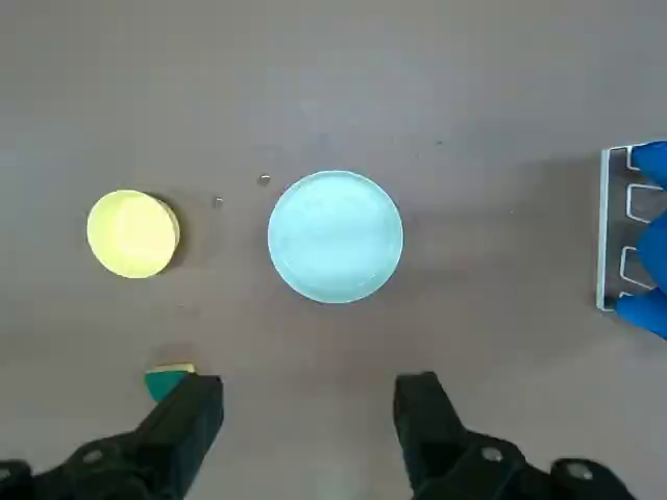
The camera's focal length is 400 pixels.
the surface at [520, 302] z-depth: 57.8 cm
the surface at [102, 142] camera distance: 54.8 cm
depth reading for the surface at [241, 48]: 51.5 cm
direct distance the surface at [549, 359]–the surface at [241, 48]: 61.5 cm
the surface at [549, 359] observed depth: 59.6 cm
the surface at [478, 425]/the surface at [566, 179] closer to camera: the surface at [566, 179]
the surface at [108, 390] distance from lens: 63.4 cm
